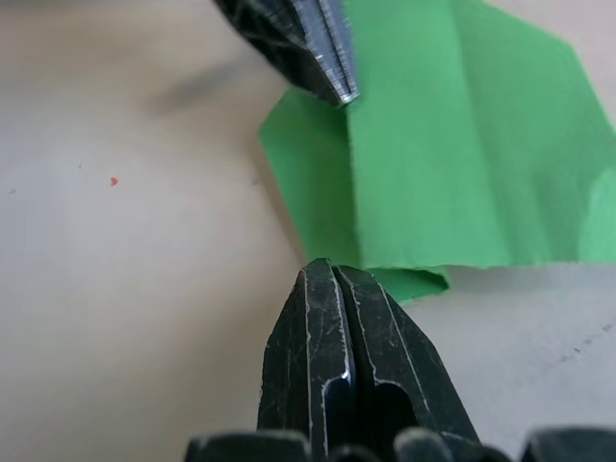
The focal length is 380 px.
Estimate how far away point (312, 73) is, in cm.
11.2
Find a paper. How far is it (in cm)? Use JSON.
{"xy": [479, 149], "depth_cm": 11.5}
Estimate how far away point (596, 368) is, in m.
0.098
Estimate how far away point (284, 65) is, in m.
0.119
